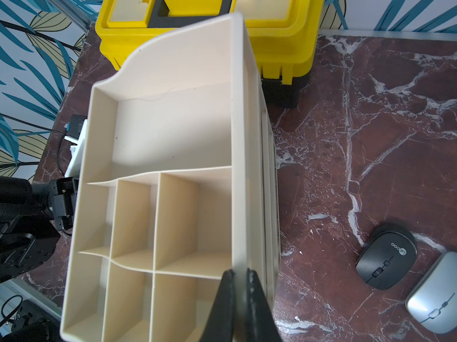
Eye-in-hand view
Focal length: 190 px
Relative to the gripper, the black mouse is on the right.
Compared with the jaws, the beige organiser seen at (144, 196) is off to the left.
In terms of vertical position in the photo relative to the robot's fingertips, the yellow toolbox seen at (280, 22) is further up.
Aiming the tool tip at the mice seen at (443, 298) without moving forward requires 11.4 inches right and 7.4 inches down.
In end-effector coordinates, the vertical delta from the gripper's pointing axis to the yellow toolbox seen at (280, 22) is 5.2 inches up.
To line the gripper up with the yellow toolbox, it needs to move 1.9 inches right.
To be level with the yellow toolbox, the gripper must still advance 8.7 inches.
